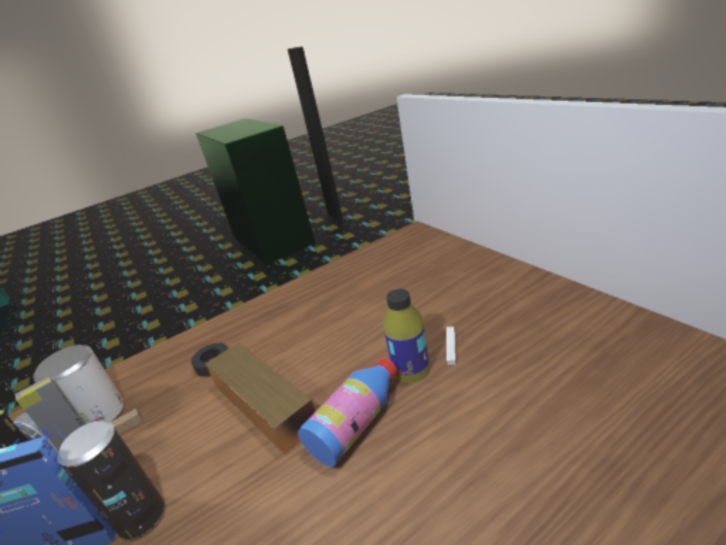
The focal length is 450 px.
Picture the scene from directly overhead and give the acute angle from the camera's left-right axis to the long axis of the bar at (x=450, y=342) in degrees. 81
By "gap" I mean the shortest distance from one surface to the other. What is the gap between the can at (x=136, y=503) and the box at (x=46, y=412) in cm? 13.5
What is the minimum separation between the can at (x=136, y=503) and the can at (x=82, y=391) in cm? 16.4
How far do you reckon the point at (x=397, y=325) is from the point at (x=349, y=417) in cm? 12.7
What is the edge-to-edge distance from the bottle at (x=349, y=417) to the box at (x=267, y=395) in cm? 1.1
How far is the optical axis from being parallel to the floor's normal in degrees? 60
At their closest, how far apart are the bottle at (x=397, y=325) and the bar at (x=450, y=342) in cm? 2.4
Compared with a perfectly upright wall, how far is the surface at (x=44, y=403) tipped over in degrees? 0
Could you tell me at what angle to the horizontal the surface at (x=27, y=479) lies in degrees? 90
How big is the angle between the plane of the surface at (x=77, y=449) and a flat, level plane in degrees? 1
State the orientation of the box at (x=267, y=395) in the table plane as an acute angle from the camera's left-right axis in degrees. 47
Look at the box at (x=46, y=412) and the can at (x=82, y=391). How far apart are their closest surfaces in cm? 1.6
